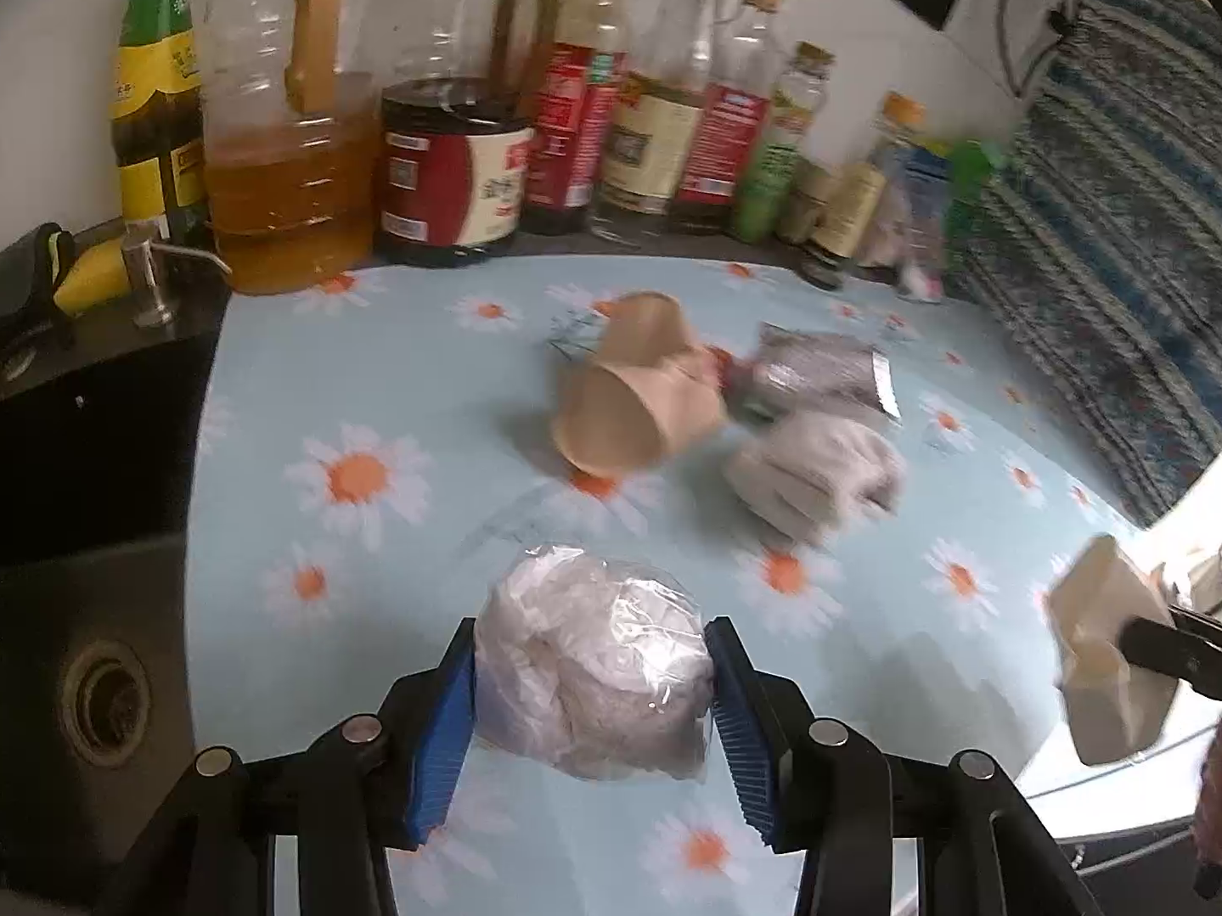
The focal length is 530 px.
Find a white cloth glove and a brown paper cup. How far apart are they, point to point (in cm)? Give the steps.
White cloth glove: at (814, 474), depth: about 19.5 cm
Brown paper cup: at (636, 410), depth: about 19.7 cm
Difference in the image plane: about 7.5 cm
Depth difference = 19.7 - 19.5 = 0.2 cm
Total distance = sqrt(difference in the image plane^2 + depth difference^2) = sqrt(7.5^2 + 0.2^2) = 7.5 cm
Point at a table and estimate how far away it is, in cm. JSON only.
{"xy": [394, 376], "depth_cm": 24.5}
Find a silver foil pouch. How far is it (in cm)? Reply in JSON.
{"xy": [823, 363], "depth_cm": 24.2}
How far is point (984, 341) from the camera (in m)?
0.494
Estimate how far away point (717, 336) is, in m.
0.326
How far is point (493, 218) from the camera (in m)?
0.294
